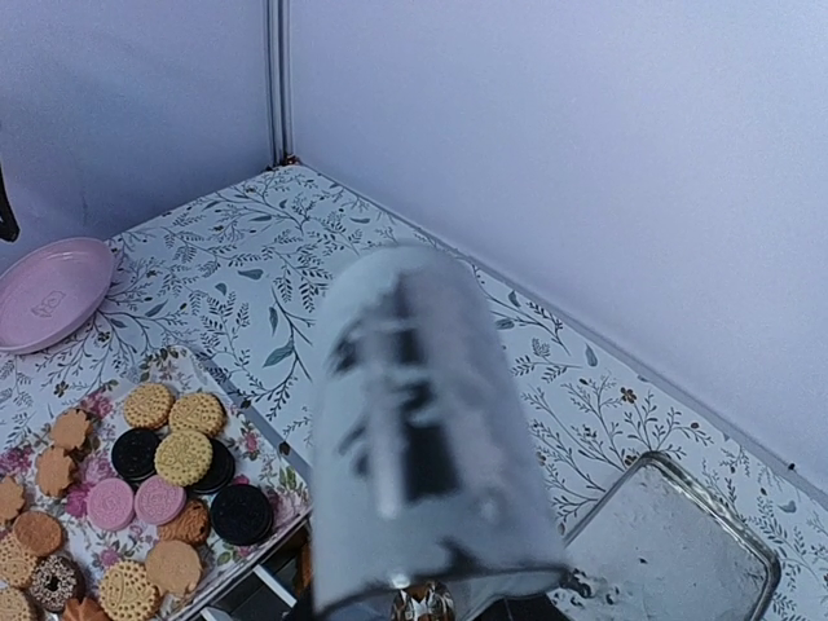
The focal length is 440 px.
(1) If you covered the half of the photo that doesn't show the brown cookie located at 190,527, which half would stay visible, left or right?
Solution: Left
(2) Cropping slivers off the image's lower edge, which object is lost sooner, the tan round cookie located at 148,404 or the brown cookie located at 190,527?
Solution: The brown cookie
